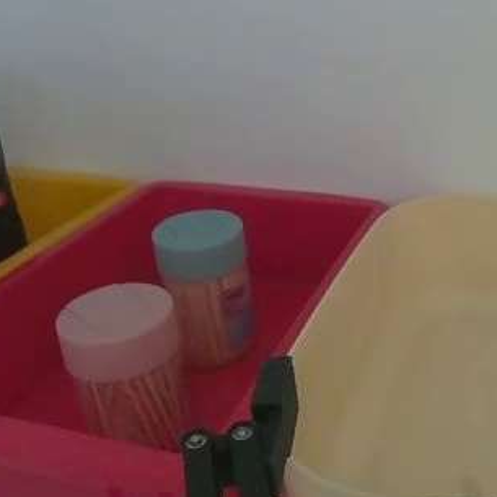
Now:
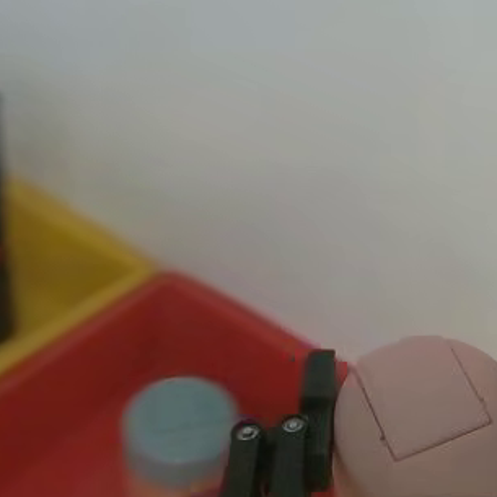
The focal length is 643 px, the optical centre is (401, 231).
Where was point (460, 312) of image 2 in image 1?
[394, 94]
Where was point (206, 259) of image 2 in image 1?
[183, 157]
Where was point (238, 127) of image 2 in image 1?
[176, 25]
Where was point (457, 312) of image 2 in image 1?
[391, 95]
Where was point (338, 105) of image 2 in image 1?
out of view
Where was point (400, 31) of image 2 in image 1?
out of view
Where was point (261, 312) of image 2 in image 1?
[241, 181]
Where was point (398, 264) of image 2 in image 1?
[334, 77]
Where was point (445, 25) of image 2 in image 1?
out of view
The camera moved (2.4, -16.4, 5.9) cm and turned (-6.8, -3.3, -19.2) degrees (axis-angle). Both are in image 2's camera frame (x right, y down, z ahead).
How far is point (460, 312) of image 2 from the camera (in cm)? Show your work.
In image 1: (394, 94)
Lens distortion: small
Without the rotation = (394, 94) rotated by (6.8, 3.3, 19.2) degrees = (491, 24)
Parallax in y = 24 - 312 = -288 px
Pixels from centre = 24 - 231 = -207 px
Depth = (focal length × move down - pixels from centre × move ahead) / parallax = (643 × (-16.4) - (-207) × 5.9) / (-288) = (-10545.2 - (-1221.3)) / (-288) = -9323.9 / (-288) = 32.4 cm
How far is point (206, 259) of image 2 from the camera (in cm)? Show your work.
In image 1: (183, 157)
Lens distortion: small
Without the rotation = (183, 157) rotated by (6.8, 3.3, 19.2) degrees = (267, 19)
Parallax in y = 19 - 259 = -240 px
Pixels from centre = 19 - 231 = -212 px
Depth = (focal length × move down - pixels from centre × move ahead) / parallax = (643 × (-16.4) - (-212) × 5.9) / (-240) = (-10545.2 - (-1250.8)) / (-240) = -9294.4 / (-240) = 38.7 cm
